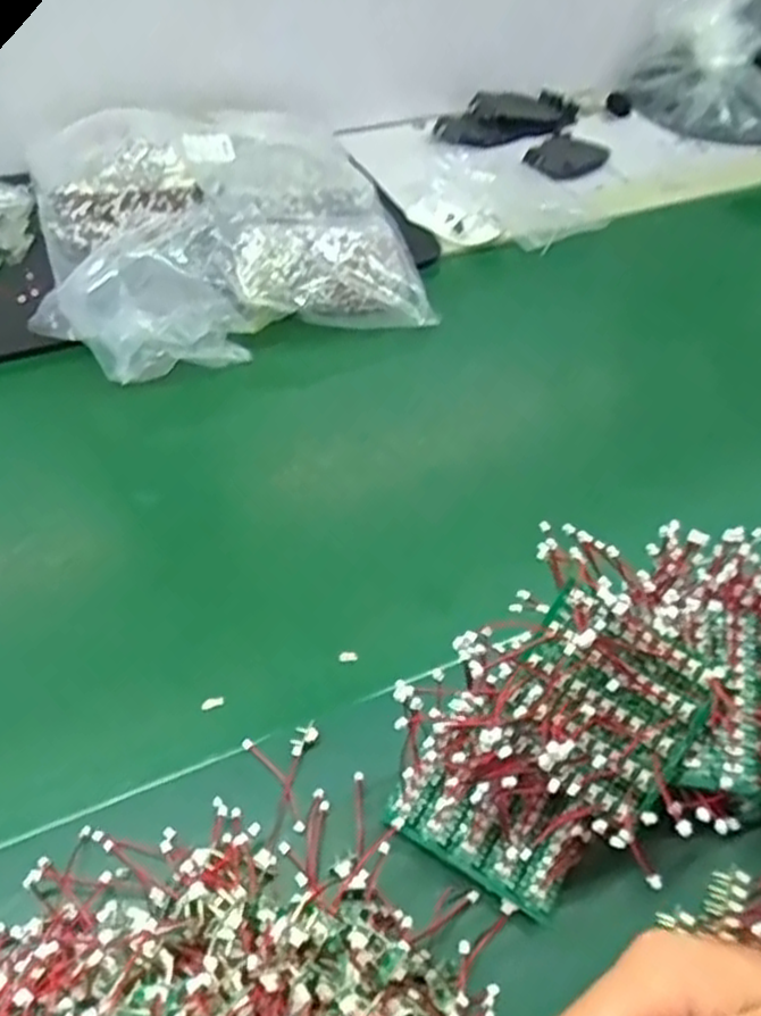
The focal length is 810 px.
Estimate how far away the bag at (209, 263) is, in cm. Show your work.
Edges: (28, 323), (437, 323)
Actual size ≈ 35.7 cm
Apparent size = 437 − 28 = 409 px
Distance from the camera = focal length × actual size / apparent size = 810 × 35.7 / 409 = 70.7 cm
